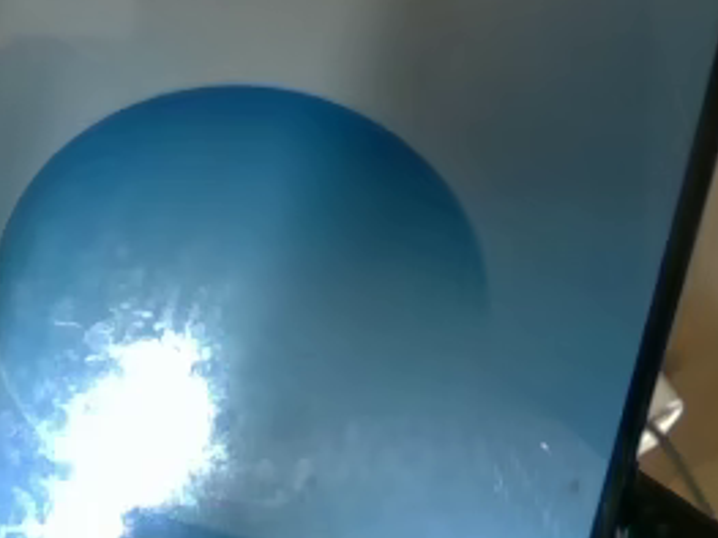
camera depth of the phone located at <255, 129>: 7 centimetres
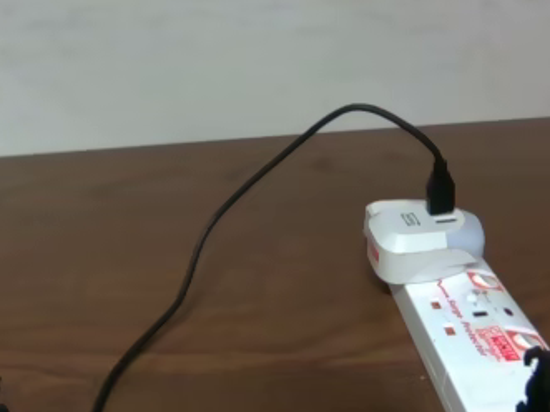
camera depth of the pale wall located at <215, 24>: 56 centimetres
